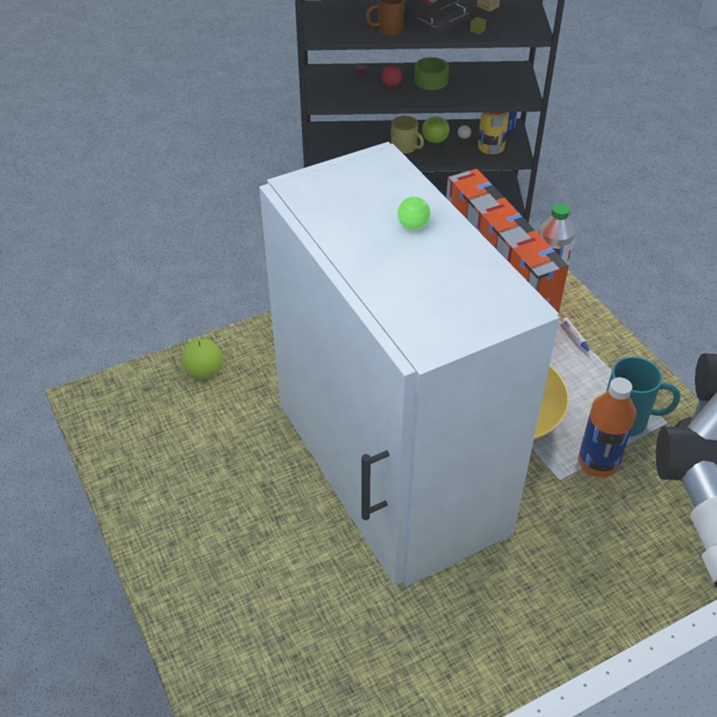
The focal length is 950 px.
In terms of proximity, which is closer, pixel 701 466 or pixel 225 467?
pixel 701 466

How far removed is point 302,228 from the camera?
1172mm

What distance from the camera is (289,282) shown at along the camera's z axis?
49.63 inches

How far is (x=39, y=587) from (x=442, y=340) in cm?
141.5

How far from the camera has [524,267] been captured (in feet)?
4.858

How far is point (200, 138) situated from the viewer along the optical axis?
3.271m

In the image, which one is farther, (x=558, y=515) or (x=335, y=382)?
(x=558, y=515)

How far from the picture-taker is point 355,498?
1.340m

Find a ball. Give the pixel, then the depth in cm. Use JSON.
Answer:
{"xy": [414, 213], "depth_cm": 113.9}

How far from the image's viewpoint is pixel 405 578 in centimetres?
131.2

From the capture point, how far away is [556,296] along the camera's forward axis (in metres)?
1.509

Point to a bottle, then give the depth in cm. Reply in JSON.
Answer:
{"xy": [607, 430], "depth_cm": 137.0}

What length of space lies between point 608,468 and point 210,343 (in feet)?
2.173

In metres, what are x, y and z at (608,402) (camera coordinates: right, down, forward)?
(0.356, 0.063, 1.356)

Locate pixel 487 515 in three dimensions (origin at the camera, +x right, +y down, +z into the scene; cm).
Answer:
(17.7, 21.5, 130.3)

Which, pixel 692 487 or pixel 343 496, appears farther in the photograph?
pixel 343 496

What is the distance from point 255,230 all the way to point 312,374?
168.4 cm

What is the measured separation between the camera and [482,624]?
1.285 m

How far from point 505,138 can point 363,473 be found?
197.6 cm
